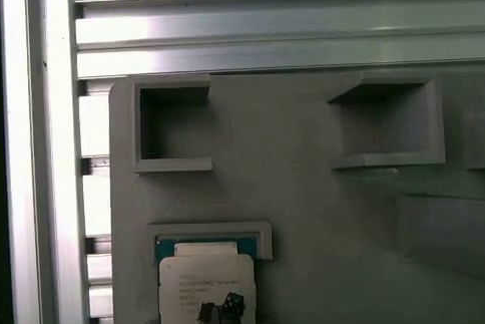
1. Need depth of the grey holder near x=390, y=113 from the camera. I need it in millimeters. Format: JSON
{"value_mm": 188}
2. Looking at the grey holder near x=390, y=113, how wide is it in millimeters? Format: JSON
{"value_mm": 47}
